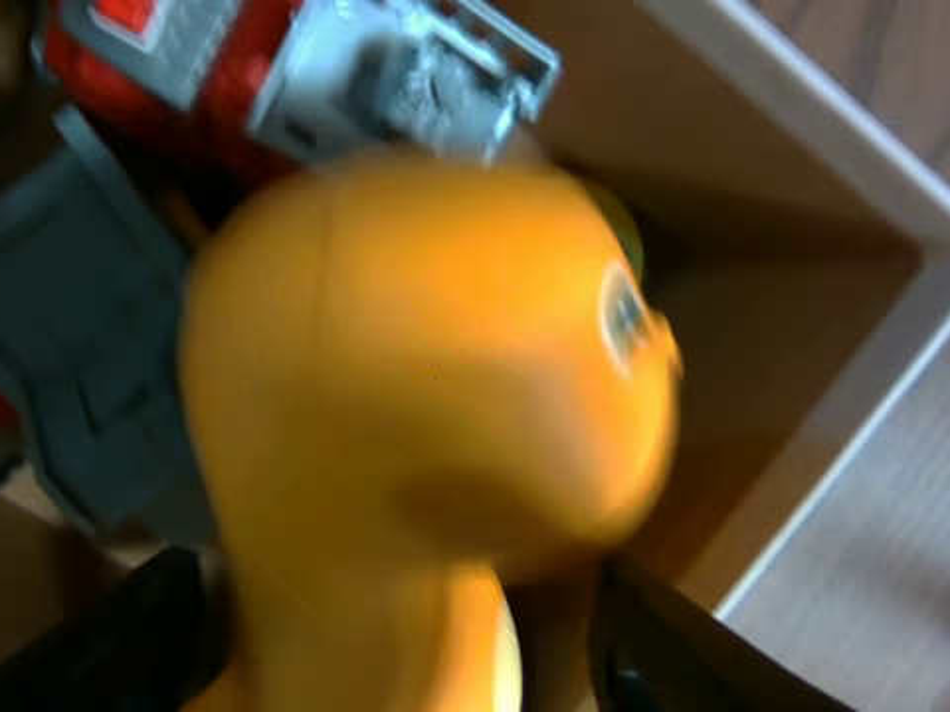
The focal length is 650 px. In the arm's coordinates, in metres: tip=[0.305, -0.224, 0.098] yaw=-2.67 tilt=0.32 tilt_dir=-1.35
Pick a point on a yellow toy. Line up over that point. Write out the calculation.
Yellow toy: at (430, 356)
Where the gripper would land: (379, 584)
Offset right in the picture ≈ 0.004 m
Offset up in the picture ≈ 0.037 m
Picture right, in the arm's axes = (cos(yaw), sin(yaw)) = (cos(-2.67), sin(-2.67)) = (-0.891, -0.454)
Picture up, in the arm's axes = (-sin(yaw), cos(yaw)) = (0.454, -0.891)
Move = offset right × picture right + offset up × picture up = 0.004 × (-0.891, -0.454) + 0.037 × (0.454, -0.891) = (0.013, -0.035) m
Target = tip + move = (0.305, -0.224) + (0.013, -0.035) = (0.318, -0.259) m
Length of the move = √(0.013² + (-0.035)²) = 0.037 m
Lined up before the move (within 0.02 m)? 0.037 ≥ 0.02, so no
